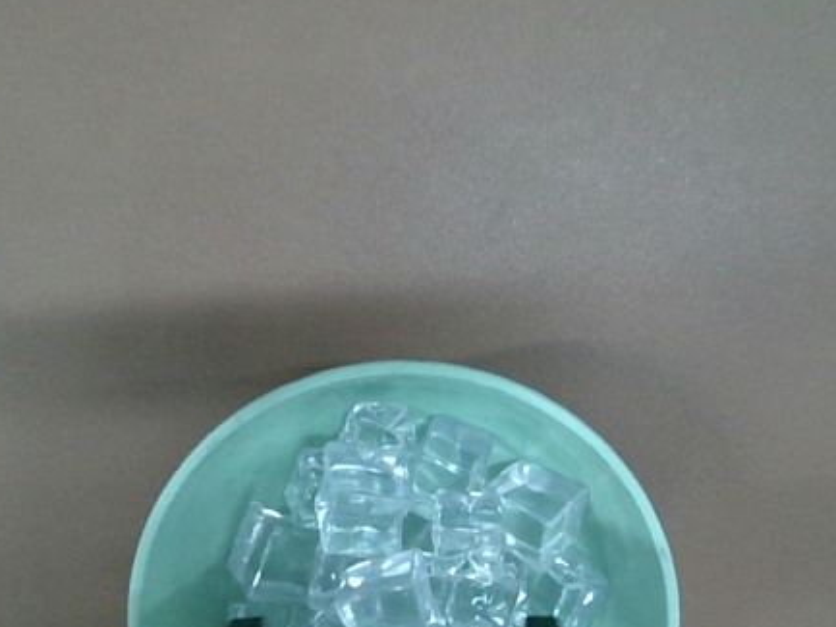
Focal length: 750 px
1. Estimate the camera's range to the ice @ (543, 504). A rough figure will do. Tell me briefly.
It's about 21 cm away.
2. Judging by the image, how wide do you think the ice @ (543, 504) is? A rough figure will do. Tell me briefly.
I'd put it at 2 cm.
